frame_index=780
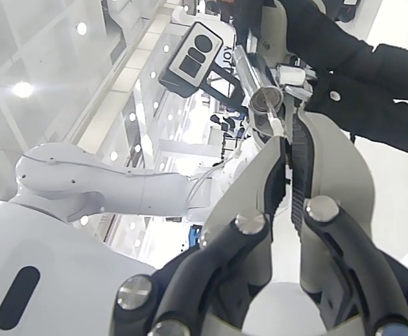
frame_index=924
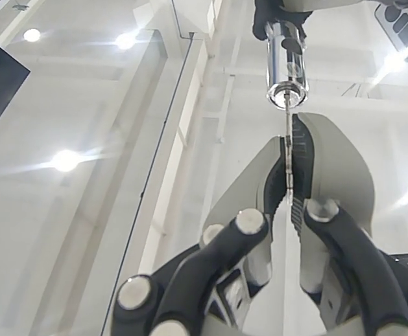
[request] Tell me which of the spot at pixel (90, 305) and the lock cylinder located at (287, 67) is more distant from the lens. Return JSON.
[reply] {"value": "spot at pixel (90, 305)"}
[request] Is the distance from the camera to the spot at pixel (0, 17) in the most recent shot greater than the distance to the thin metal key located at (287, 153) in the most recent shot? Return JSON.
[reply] {"value": true}
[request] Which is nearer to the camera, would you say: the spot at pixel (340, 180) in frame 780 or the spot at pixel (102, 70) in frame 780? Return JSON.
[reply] {"value": "spot at pixel (340, 180) in frame 780"}
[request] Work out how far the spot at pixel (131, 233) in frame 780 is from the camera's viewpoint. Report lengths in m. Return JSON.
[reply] {"value_m": 5.25}
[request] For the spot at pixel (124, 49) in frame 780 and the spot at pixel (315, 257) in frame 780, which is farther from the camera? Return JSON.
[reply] {"value": "spot at pixel (124, 49) in frame 780"}
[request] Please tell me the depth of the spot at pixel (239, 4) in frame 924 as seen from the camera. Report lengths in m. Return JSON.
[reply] {"value_m": 4.45}
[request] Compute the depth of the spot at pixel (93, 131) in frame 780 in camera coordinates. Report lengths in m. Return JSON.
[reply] {"value_m": 4.94}
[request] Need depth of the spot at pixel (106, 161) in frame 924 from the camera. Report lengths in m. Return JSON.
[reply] {"value_m": 3.14}
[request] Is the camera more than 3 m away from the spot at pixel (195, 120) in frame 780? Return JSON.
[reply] {"value": true}
